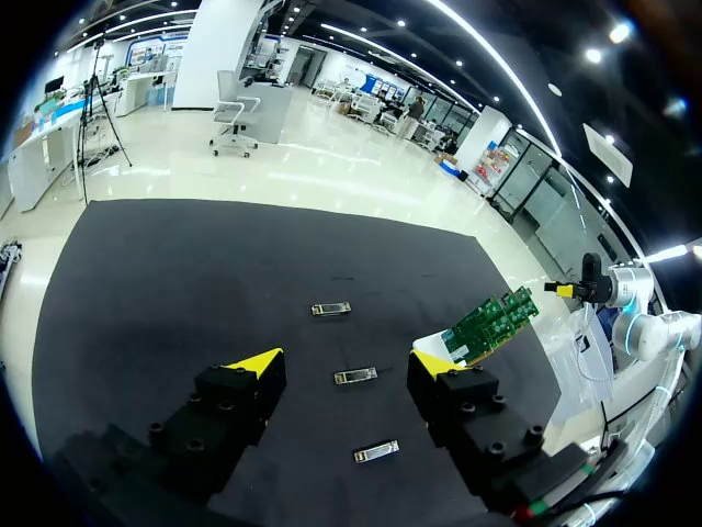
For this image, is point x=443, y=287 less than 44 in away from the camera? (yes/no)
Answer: yes
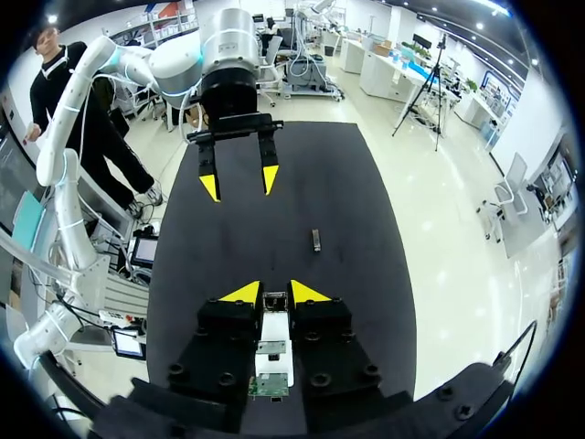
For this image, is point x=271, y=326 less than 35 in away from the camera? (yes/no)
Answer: yes
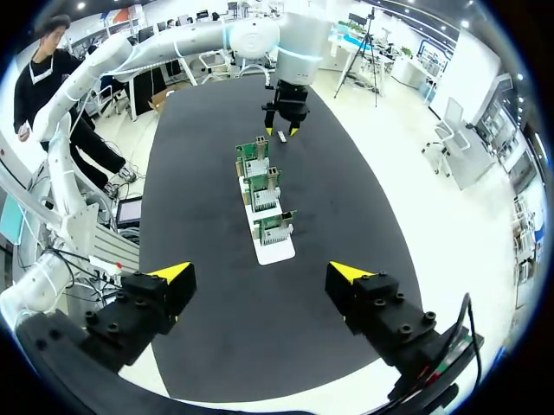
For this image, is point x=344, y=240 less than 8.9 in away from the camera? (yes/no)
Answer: no
